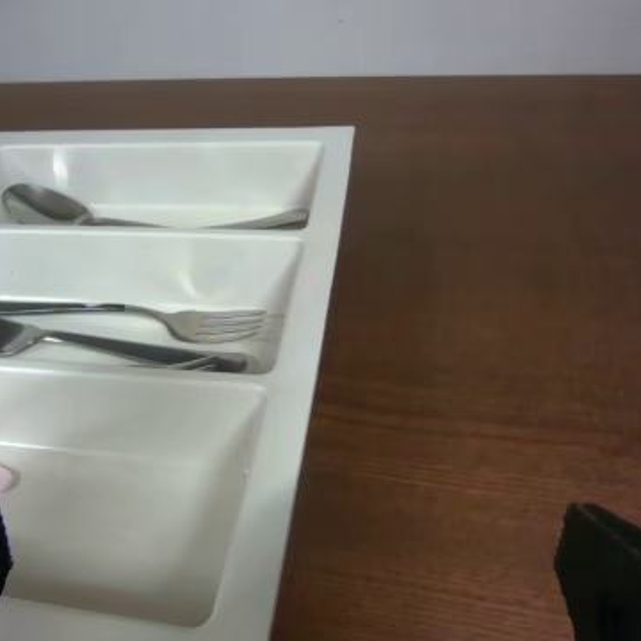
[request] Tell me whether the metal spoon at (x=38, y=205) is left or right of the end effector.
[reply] Left.
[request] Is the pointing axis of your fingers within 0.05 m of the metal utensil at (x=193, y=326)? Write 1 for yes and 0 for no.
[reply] 0
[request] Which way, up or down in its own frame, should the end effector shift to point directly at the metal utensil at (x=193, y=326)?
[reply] Down.
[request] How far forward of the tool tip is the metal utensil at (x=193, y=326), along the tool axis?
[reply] 0.225 m.
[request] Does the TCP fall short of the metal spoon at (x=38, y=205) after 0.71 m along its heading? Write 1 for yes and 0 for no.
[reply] 0
